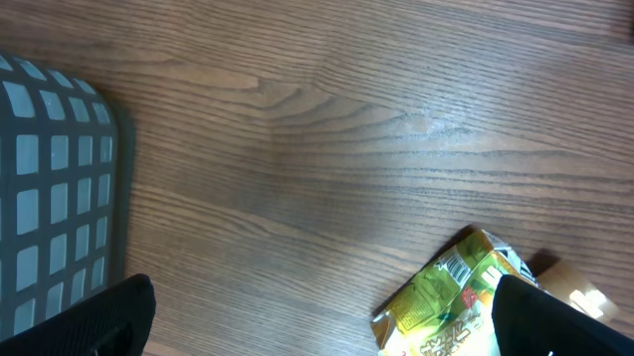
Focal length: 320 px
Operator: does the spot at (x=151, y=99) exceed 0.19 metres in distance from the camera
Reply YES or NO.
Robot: YES
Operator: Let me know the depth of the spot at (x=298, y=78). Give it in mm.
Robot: 286
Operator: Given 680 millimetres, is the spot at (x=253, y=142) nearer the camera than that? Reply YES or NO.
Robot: YES
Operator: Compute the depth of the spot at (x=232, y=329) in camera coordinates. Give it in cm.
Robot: 32.4
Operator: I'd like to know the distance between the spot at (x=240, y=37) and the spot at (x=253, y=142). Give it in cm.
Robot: 9.4
